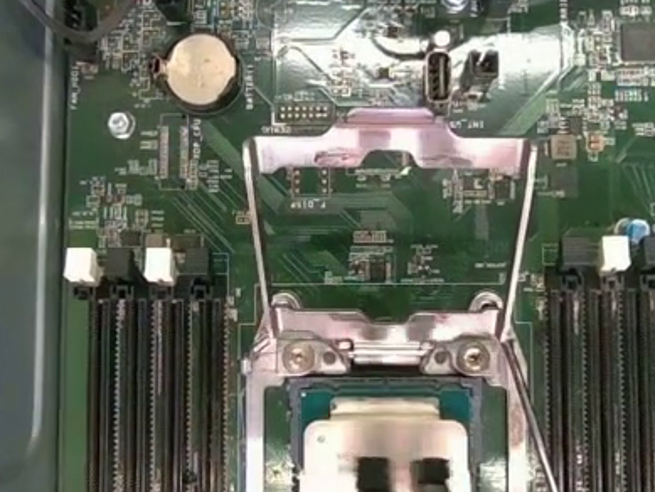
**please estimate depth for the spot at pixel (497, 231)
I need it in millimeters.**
About 181 mm

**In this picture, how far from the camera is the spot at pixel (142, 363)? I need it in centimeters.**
About 19 cm

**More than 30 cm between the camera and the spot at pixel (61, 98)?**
No

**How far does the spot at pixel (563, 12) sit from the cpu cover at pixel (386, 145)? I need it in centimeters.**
About 6 cm

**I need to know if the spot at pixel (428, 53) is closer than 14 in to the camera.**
Yes

